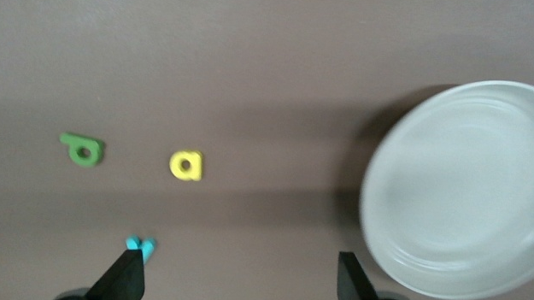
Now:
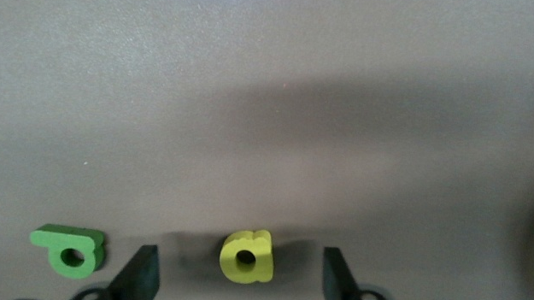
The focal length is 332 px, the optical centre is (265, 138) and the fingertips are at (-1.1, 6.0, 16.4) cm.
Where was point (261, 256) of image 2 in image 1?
[195, 165]
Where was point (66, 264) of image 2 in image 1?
[79, 156]
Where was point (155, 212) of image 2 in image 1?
[136, 132]
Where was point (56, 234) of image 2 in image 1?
[75, 137]
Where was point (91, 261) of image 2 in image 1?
[95, 156]
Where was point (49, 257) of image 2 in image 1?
[69, 150]
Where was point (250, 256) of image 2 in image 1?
[188, 163]
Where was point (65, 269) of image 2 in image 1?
[78, 159]
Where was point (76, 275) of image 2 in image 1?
[84, 164]
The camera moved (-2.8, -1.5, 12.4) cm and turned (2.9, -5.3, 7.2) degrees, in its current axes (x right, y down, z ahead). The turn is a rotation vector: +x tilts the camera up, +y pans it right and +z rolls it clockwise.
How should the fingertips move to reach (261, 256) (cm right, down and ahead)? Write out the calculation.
Match in image 1: (195, 165)
Lens distortion: small
With the camera's turn undone = (195, 165) rotated by (-2.9, 5.3, -7.2) degrees = (231, 188)
Shift in y = 188 - 256 = -68 px
Pixels from centre = 188 - 138 = 50 px
Depth = (focal length · move down - pixels from centre · move ahead) / shift = (332 · (-1.5) - 50 · 12.4) / (-68) = (-498 - 620) / (-68) = -1118 / (-68) = 16.4 cm
Right of the camera = (x - centre x) · depth / focal length = (261 - 265) · 16.4 / 332 = -0.2 cm
Down from the camera = (y - centre y) · depth / focal length = (256 - 138) · 16.4 / 332 = 5.8 cm
From the fingertips = (right, down, depth) - fingertips = (-0.2, 5.8, 16.4) - (-1.1, 6.0, 16.4) = (0.9, -0.2, 0.0) cm
Would the fingertips close on that exact spot? yes
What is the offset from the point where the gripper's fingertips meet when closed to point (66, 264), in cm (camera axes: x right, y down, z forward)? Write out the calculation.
Match in image 1: (79, 156)
Lens distortion: small
With the camera's turn undone = (79, 156) rotated by (-2.9, 5.3, -7.2) degrees = (121, 192)
Shift in y = 192 - 264 = -72 px
Pixels from centre = 192 - 138 = 54 px
Depth = (focal length · move down - pixels from centre · move ahead) / shift = (332 · (-1.5) - 54 · 12.4) / (-72) = (-498 - 669.6) / (-72) = -1167.6 / (-72) = 16.2 cm
Right of the camera ≈ -9.9 cm
Down from the camera ≈ 6.2 cm
From the fingertips = (right, down, depth) - fingertips = (-9.9, 6.2, 16.2) - (-1.1, 6.0, 16.4) = (-8.8, 0.2, -0.2) cm
Would the fingertips close on that exact spot? no
